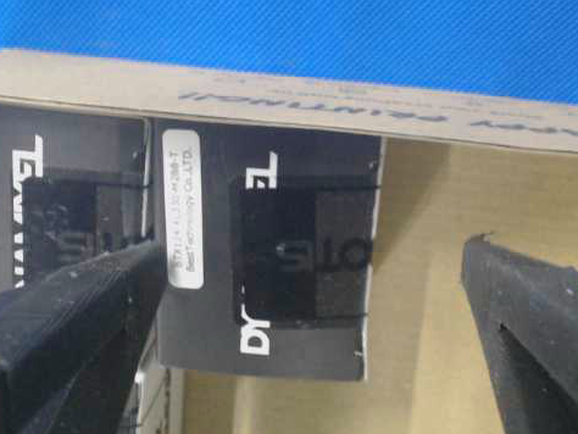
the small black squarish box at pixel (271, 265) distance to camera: 16.6 centimetres
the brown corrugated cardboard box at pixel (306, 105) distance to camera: 16.4 centimetres
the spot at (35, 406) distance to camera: 10.0 centimetres
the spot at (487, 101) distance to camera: 19.2 centimetres
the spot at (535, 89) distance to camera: 20.5 centimetres
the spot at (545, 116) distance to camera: 17.9 centimetres
